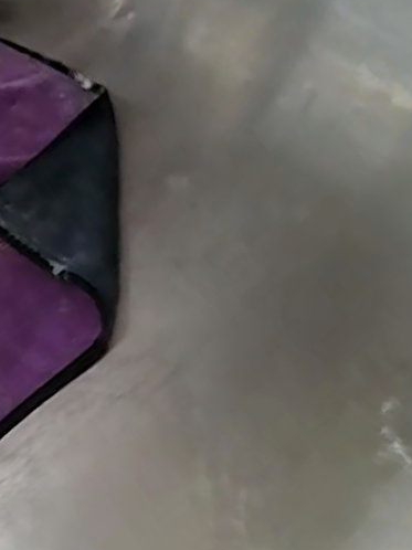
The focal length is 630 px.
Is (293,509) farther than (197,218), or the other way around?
(197,218)

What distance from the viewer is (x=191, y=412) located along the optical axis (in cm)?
38.4

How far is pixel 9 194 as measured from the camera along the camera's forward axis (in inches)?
17.99

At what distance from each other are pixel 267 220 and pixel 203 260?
5.4cm

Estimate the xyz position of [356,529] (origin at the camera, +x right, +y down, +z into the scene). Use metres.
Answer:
(0.084, 0.143, 0.343)

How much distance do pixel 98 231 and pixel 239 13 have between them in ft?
0.90

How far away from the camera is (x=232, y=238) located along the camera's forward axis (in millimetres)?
456

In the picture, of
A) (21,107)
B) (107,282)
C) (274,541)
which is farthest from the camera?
(21,107)

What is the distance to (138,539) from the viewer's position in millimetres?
339

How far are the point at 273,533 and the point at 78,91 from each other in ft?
1.21

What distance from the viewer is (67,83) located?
53.2 centimetres

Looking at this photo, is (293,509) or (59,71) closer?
(293,509)

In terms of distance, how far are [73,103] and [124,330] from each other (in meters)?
0.20

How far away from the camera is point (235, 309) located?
1.382 ft

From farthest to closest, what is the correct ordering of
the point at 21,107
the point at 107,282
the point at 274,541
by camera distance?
the point at 21,107
the point at 107,282
the point at 274,541

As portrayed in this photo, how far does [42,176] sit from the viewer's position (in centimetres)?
47.2

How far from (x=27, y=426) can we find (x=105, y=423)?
50 millimetres

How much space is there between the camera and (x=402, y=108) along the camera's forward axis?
53.9cm

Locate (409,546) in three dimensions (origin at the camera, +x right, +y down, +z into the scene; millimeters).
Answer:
(112, 150, 338)

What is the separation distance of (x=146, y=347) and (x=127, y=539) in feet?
0.41

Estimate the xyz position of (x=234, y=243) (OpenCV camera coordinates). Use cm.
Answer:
(1.9, -1.9, 45.3)

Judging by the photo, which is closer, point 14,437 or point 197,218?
point 14,437

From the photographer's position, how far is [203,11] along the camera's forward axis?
0.62 meters
